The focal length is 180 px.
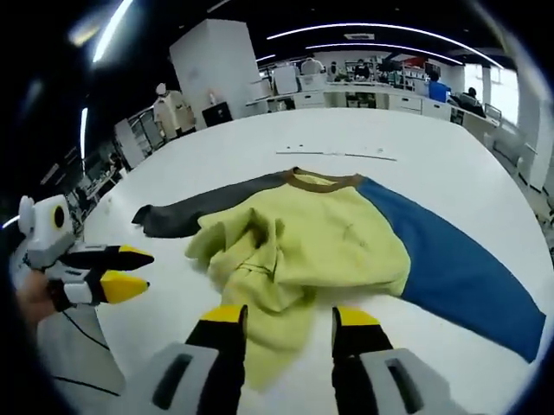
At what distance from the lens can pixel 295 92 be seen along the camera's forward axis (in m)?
1.840

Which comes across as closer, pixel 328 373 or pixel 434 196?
pixel 328 373

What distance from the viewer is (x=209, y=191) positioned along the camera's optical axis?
37.5cm

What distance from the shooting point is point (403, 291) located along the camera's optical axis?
0.145 meters

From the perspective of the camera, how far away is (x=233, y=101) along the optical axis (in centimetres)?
213.0

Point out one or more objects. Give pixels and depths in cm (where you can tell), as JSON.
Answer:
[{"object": "brown collar", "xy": [325, 180], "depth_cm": 30.8}, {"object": "thin pale strip", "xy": [341, 154], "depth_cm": 38.2}, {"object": "dark grey sleeve", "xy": [203, 208], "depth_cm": 32.6}, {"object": "blue sleeve", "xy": [450, 259]}]

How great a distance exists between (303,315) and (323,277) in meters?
0.042

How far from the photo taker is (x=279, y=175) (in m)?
0.348

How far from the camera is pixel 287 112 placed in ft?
2.872

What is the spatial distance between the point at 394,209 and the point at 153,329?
1.208ft

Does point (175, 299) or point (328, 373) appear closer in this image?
point (328, 373)

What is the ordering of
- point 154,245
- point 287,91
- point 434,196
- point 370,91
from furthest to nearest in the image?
point 287,91 → point 370,91 → point 154,245 → point 434,196

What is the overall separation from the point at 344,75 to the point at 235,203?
213.77 inches

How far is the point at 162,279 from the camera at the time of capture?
224 millimetres

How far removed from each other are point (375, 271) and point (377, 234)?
54 millimetres

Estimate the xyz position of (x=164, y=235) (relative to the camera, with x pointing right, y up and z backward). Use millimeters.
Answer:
(-239, -25, -301)

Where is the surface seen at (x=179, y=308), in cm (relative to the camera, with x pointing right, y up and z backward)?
(-13.5, -10.9, -18.5)

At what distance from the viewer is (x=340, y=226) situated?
0.223m
